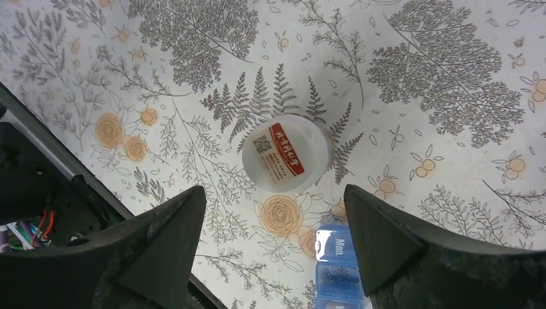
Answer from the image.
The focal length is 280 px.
Compare the blue pill box at (334, 247) and the bottle at (289, 145): which is nearer the fingertips? Answer in a sentence.
Answer:
The bottle is nearest.
